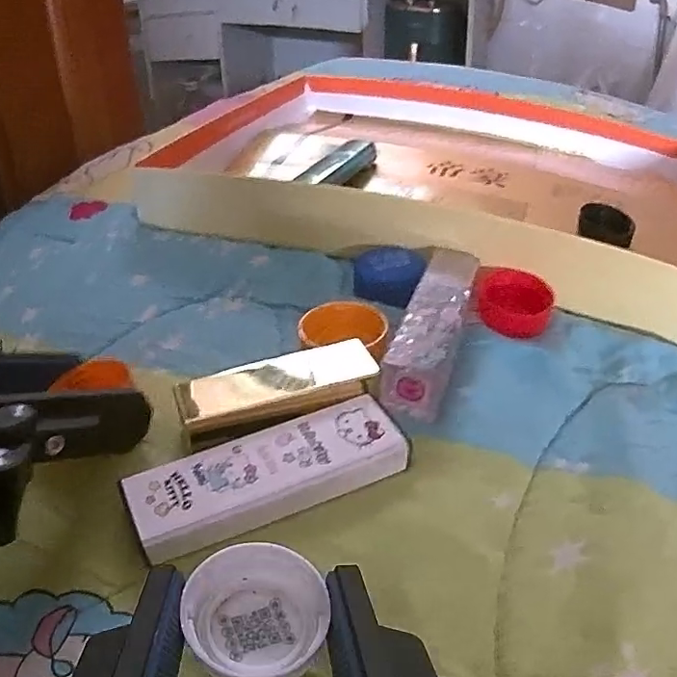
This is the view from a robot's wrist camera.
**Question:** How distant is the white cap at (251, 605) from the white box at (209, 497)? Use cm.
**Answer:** 4.0

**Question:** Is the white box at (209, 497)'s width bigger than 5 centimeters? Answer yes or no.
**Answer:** No.

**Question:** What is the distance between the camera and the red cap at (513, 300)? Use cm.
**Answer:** 21.5

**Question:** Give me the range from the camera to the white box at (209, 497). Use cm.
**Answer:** 15.2

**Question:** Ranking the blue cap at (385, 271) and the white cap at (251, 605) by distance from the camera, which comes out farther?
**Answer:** blue cap

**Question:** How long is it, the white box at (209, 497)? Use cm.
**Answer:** 7.6

